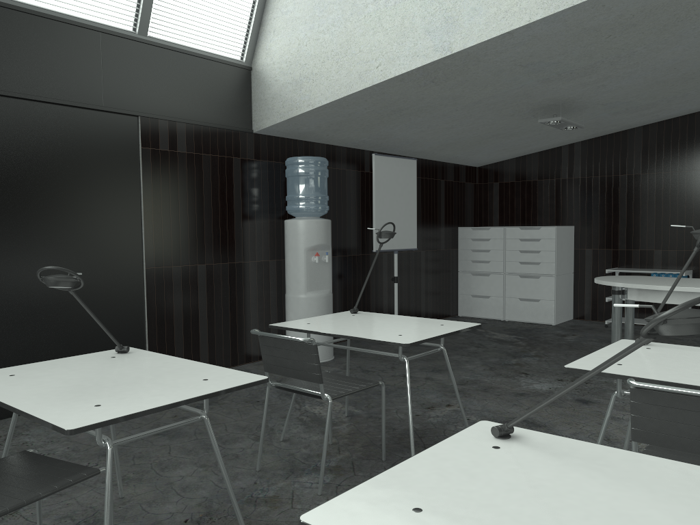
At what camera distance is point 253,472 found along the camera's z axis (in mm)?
2916

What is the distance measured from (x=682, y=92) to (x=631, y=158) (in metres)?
1.40

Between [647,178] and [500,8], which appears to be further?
[647,178]

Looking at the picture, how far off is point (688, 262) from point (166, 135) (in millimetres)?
3585

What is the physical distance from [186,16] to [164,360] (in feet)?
10.7

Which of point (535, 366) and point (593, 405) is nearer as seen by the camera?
point (593, 405)

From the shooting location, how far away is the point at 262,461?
3.05m

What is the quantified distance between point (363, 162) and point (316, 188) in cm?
133

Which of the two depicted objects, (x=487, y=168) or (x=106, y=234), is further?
(x=487, y=168)

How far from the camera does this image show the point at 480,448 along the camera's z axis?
1.40 metres

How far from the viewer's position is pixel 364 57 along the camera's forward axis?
443 cm

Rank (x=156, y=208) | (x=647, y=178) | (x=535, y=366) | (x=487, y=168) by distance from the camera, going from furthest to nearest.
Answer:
(x=487, y=168), (x=647, y=178), (x=535, y=366), (x=156, y=208)

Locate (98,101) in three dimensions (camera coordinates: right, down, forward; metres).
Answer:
(-1.72, -1.10, 4.13)

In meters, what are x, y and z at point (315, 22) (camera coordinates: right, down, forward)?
(-0.27, -1.87, 4.73)

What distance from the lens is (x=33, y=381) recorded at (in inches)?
80.7

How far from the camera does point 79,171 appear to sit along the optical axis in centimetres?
406

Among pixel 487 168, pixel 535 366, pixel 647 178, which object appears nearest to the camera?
pixel 535 366

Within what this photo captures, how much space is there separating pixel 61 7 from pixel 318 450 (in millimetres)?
3247

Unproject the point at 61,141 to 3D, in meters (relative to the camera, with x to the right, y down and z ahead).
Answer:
(-1.89, -0.79, 3.96)

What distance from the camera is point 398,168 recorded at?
6.17 meters

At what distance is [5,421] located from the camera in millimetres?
3720

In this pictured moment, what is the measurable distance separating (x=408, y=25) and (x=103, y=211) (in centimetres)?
247

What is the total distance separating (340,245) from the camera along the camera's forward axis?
6118mm
